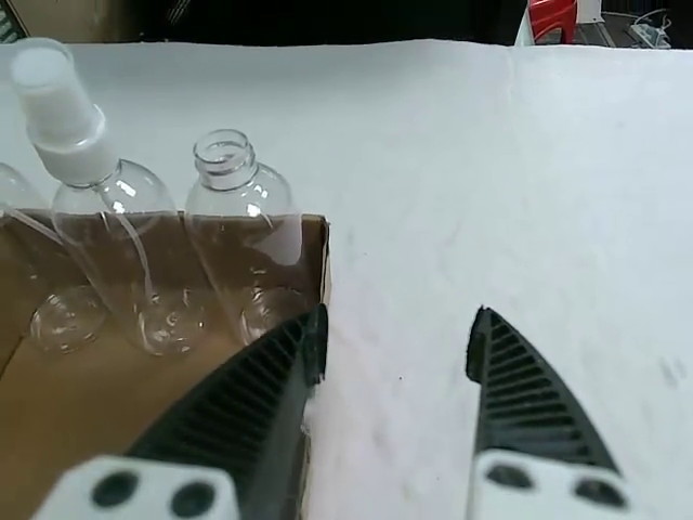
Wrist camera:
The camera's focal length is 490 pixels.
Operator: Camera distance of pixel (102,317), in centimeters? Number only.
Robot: 26
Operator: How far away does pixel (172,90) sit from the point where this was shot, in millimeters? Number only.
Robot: 394
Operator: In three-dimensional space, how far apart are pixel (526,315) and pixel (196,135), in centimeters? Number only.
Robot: 25
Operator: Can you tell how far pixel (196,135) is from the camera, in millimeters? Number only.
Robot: 355
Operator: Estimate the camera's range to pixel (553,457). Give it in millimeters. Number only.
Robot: 81
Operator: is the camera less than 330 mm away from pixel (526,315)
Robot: yes
